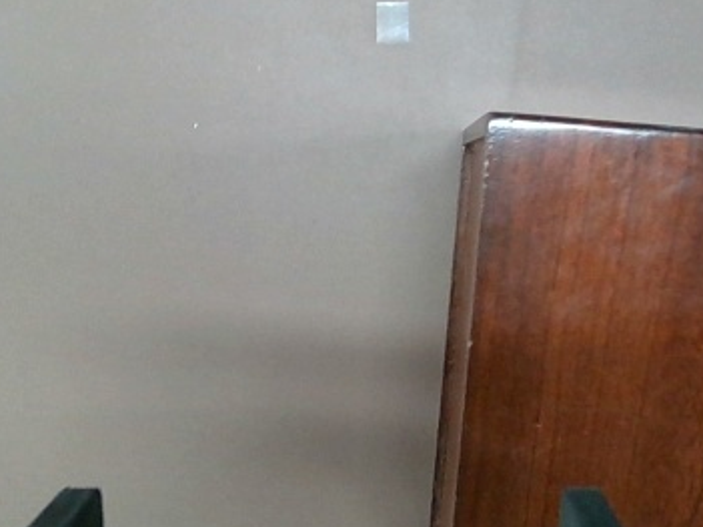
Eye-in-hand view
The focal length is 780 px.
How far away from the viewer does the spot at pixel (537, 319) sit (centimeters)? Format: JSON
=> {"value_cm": 37.5}
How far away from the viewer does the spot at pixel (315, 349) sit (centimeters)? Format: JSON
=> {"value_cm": 59.7}
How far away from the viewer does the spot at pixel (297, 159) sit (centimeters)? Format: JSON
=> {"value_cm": 58.0}
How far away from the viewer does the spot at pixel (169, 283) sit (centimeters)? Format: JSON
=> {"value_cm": 59.9}
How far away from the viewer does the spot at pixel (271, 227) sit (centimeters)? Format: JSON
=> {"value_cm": 58.8}
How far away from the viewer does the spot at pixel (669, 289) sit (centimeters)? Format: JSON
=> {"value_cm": 36.9}
